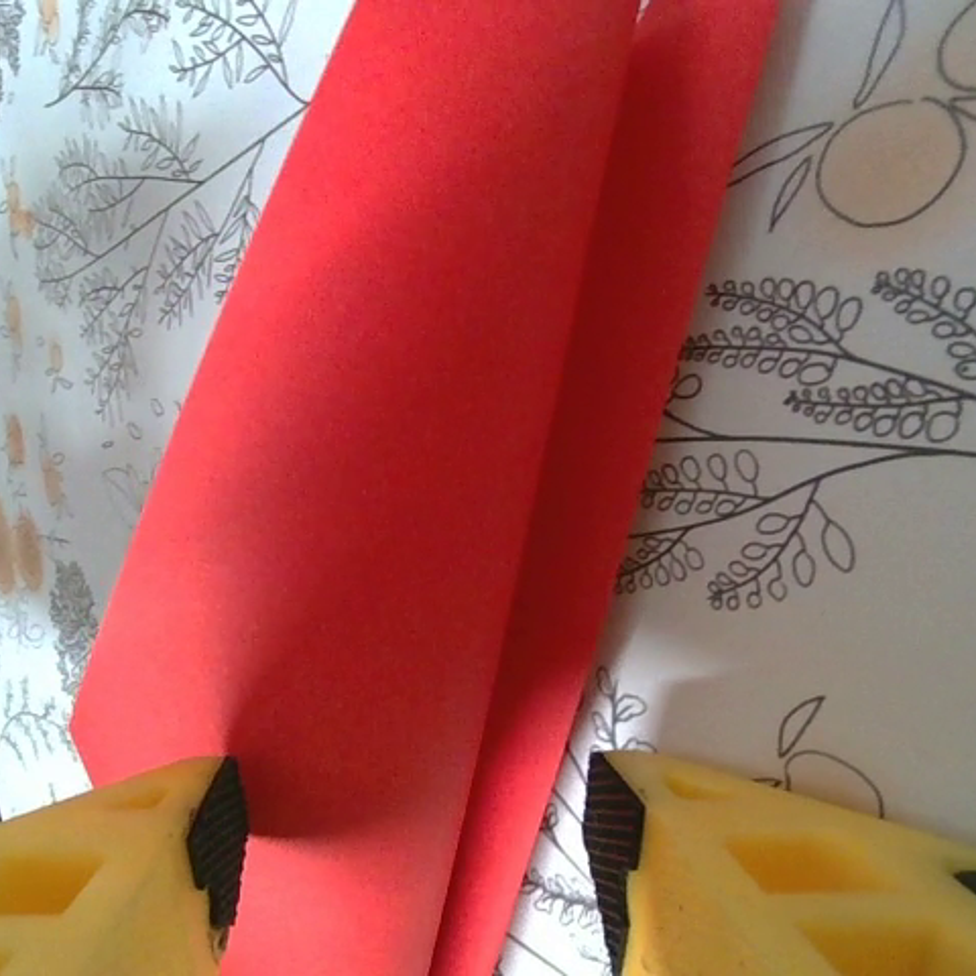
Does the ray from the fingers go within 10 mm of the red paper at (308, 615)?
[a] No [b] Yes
a
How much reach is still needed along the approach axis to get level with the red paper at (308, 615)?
8 mm
